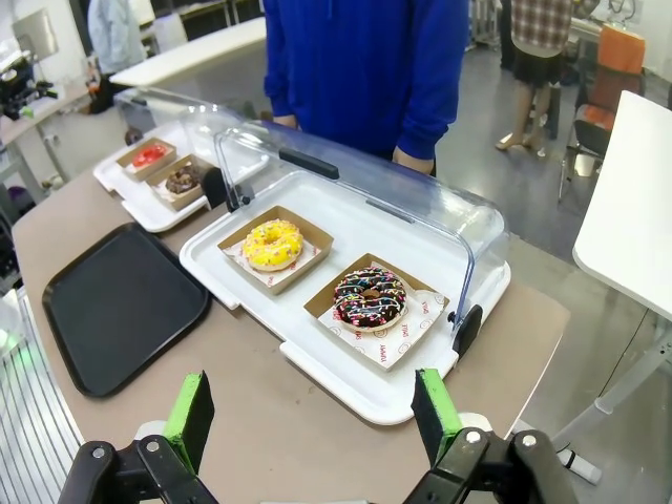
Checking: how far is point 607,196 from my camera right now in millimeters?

The depth is 659 millimetres.

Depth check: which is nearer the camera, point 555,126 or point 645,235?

That would be point 645,235.

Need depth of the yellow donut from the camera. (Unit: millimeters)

569 millimetres.

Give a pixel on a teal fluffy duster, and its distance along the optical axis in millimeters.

There isn't a teal fluffy duster in this view.

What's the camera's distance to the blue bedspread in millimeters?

This photo doesn't show any blue bedspread.

